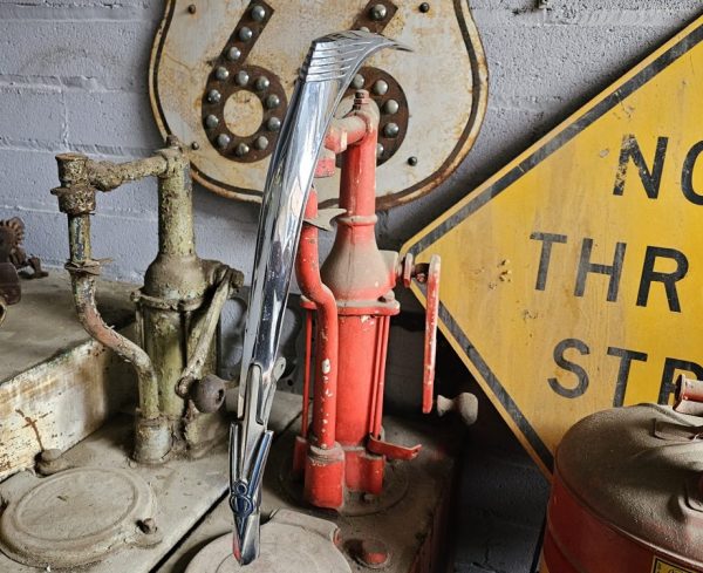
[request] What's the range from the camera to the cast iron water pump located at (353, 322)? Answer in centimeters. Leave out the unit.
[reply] 139
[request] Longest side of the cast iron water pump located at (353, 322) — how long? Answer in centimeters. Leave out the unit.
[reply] 58
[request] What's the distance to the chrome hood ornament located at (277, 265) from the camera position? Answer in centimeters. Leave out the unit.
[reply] 110
